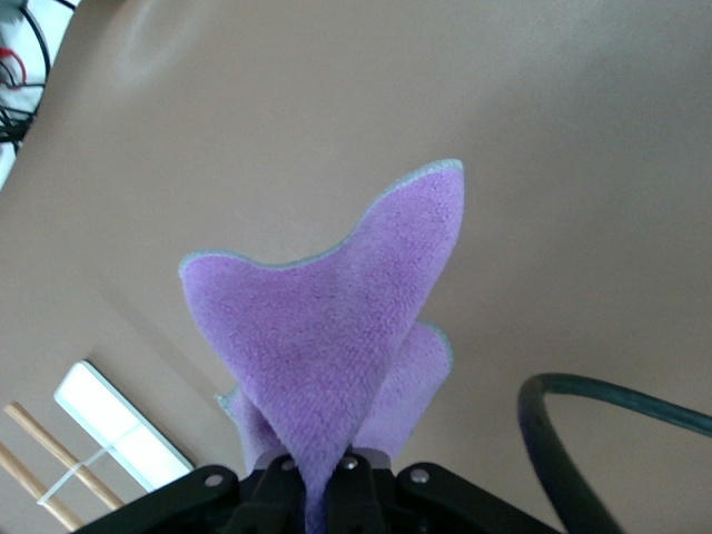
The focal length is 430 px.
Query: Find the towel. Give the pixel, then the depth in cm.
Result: <334, 299>, 15.6 centimeters
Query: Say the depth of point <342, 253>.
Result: Approximately 17.0 centimeters.
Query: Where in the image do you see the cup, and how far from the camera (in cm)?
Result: No cup in this image.
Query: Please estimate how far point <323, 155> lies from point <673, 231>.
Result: Approximately 33.7 centimeters.
